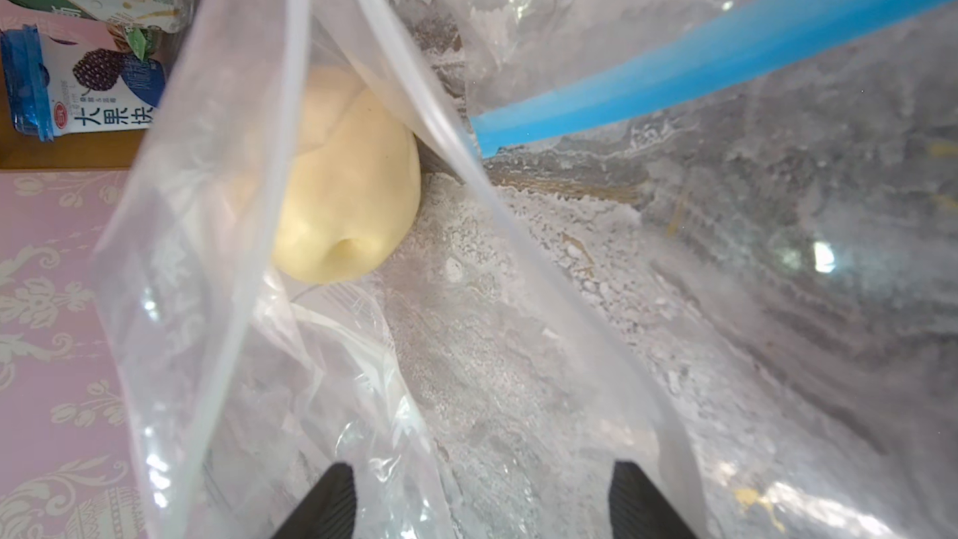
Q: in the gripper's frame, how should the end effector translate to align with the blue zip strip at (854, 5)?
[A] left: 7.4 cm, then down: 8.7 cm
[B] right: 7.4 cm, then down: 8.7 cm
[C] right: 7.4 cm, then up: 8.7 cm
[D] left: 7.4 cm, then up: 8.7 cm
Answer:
C
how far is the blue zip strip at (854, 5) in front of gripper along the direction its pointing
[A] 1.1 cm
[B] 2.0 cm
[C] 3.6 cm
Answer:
C
